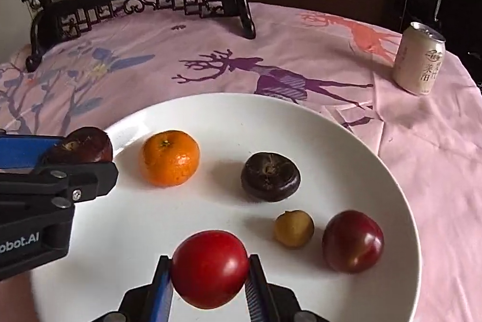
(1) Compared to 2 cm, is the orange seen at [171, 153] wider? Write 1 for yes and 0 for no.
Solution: 1
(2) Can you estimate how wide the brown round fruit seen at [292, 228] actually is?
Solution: I'd put it at 2.6 cm.
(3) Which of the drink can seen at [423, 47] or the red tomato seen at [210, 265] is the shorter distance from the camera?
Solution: The closer one is the red tomato.
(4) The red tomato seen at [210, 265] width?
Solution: Probably around 3.2 cm.
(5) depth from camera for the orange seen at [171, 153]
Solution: It's about 20.1 cm away.
